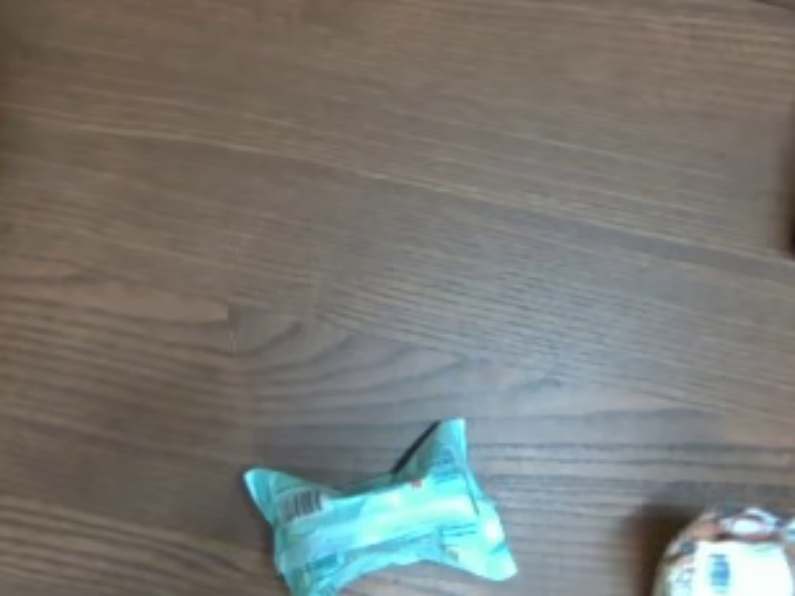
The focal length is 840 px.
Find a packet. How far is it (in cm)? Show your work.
Location: (413, 516)
Edges: (276, 555), (482, 492)
Size in the image = sqrt((482 - 276)**2 + (555 - 492)**2) = 215 px
Physical size ~ 10.6 cm
Distance from the camera = focal length * physical size / size in the image = 840 * 10.6 / 215 = 41.4 cm
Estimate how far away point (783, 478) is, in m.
0.47
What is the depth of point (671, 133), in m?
0.50
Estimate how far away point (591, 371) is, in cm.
47.0
